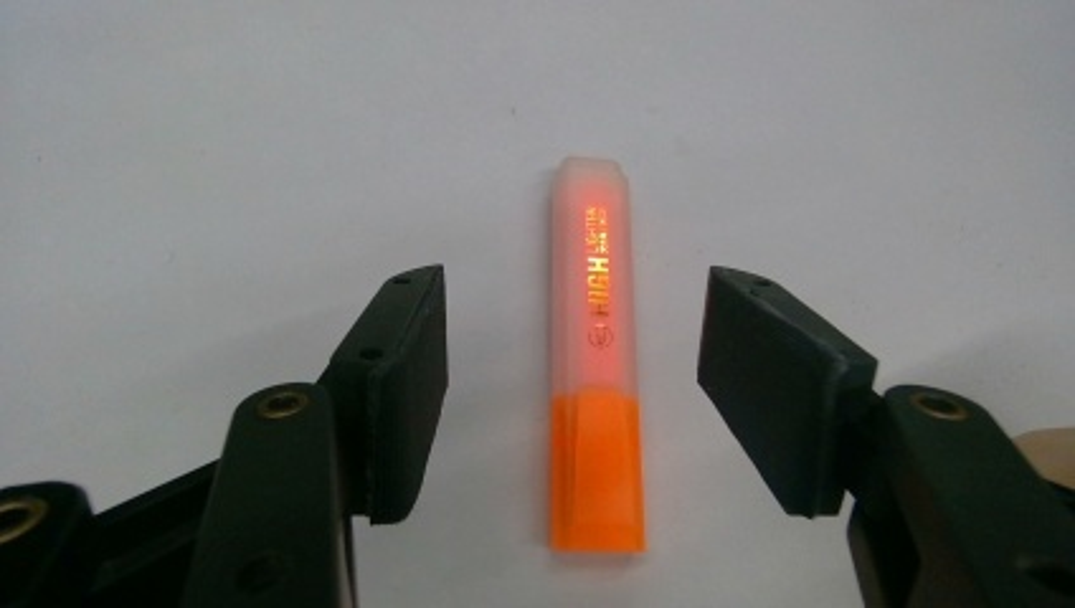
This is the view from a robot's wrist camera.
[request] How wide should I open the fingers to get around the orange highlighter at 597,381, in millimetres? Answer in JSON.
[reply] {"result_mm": 24}
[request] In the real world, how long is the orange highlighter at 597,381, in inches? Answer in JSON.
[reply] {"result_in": 4.7}
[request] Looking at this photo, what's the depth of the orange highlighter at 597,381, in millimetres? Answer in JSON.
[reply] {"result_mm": 152}
